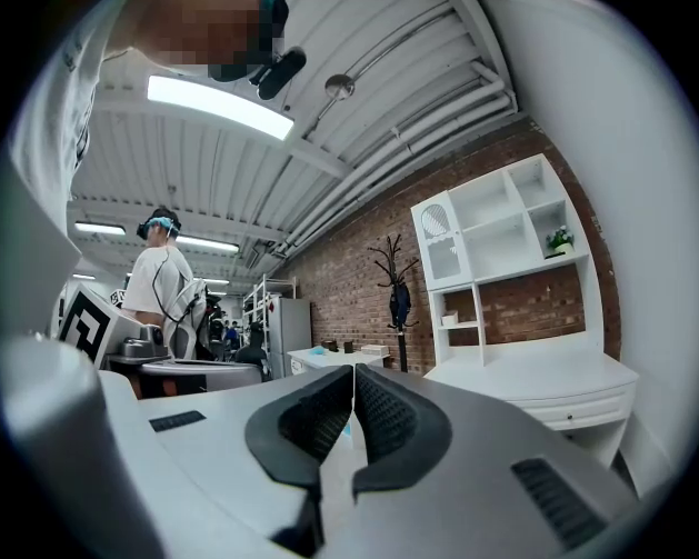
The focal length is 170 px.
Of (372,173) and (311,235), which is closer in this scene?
(372,173)

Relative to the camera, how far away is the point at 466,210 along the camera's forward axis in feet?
3.768

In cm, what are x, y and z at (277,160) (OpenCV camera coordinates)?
(-91.2, -149.8, 177.0)

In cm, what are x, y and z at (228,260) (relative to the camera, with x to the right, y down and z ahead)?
(-358.0, -56.4, 434.4)

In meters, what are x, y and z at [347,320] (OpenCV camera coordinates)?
(-0.031, 0.556, 2.222)

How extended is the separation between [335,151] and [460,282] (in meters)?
1.987

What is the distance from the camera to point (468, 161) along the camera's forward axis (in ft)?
3.892

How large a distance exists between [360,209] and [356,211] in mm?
92

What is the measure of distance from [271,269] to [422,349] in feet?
14.606

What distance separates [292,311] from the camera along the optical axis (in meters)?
2.654

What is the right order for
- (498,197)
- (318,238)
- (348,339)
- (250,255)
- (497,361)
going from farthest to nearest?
1. (250,255)
2. (318,238)
3. (348,339)
4. (498,197)
5. (497,361)

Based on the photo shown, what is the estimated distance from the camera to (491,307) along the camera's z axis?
1024 millimetres

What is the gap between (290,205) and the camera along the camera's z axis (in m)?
2.630

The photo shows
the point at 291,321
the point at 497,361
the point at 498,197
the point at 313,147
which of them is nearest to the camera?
the point at 497,361

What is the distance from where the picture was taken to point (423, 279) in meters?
1.486

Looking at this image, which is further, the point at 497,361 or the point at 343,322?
the point at 343,322

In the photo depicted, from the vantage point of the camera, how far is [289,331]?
2.514 metres

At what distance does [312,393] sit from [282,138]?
179.3cm

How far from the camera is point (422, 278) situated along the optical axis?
4.895 feet

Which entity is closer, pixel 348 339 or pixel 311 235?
pixel 348 339

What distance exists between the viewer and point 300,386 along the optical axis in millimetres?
77

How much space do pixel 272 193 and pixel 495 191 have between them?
2.759m

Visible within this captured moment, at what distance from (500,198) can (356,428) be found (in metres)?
2.183
